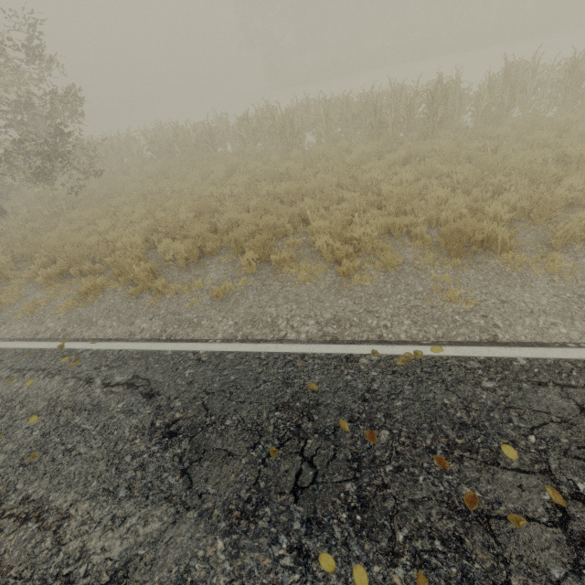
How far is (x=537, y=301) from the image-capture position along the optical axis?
4355 mm

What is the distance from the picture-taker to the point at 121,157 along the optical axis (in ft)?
61.1

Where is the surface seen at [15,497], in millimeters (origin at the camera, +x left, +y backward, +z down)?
(3253, -3441, 2414)

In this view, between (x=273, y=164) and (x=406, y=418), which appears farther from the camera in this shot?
(x=273, y=164)

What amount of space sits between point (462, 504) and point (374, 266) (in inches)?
152

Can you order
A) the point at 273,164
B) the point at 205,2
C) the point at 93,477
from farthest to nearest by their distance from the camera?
the point at 205,2, the point at 273,164, the point at 93,477

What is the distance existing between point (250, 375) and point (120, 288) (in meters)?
4.72

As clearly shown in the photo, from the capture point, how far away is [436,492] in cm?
270

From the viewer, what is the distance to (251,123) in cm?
1408

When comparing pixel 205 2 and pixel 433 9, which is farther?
pixel 205 2

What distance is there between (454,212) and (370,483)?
580 cm

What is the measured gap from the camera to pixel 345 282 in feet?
18.2

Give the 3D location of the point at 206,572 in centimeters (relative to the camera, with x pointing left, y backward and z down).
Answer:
(76, -258, 247)

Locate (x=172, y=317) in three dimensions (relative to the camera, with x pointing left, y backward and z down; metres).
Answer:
(2.39, -5.82, 0.50)

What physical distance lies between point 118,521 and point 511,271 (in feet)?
21.0

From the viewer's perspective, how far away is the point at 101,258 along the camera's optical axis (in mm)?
8398

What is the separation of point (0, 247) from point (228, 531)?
12.4 meters

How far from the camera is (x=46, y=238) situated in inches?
408

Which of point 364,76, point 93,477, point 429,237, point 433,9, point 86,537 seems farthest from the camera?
point 433,9

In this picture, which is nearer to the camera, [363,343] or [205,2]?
[363,343]

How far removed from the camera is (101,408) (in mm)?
4223

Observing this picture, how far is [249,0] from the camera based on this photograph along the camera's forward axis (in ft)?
105
